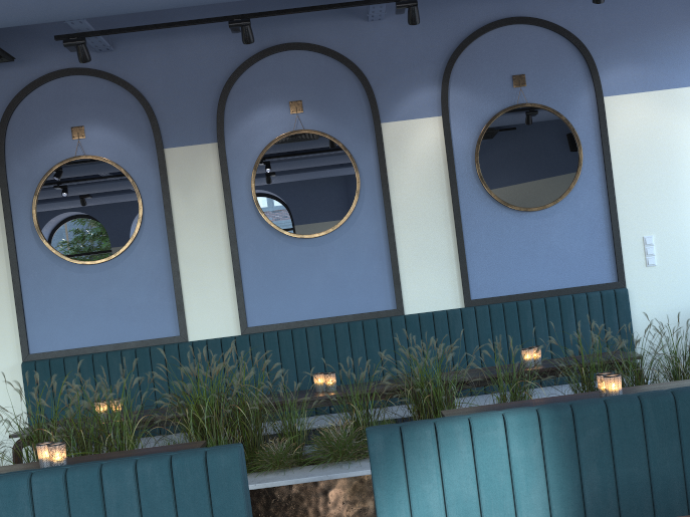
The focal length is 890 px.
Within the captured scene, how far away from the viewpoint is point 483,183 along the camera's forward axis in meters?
7.05

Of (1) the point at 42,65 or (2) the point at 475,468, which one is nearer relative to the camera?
(2) the point at 475,468

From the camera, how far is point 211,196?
709cm

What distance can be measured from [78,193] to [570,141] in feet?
12.8

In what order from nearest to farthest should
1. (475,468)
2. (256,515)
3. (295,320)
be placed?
(475,468), (256,515), (295,320)

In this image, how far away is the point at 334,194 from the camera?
707 centimetres

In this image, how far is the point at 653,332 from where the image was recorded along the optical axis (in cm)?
703

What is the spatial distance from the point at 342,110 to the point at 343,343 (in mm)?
1839

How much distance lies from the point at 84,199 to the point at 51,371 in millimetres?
1372

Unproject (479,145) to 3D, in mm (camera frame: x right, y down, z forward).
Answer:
(1065, -895, 7063)

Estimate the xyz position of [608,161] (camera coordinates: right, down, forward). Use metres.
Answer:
(2.09, -0.77, 7.06)

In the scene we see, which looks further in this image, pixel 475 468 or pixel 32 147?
pixel 32 147

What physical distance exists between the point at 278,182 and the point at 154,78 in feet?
4.16

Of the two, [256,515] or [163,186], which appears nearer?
[256,515]

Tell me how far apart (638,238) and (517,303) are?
1.11 metres

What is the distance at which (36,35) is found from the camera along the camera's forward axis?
713cm

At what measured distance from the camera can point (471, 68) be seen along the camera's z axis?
711 centimetres

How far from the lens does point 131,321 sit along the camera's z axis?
705cm

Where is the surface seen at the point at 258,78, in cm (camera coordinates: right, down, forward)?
(-68, -141, 711)

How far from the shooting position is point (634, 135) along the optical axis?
7.09 metres

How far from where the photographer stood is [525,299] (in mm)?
7019

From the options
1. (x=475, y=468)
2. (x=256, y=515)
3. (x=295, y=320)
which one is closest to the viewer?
(x=475, y=468)

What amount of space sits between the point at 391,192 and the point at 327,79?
1017 mm
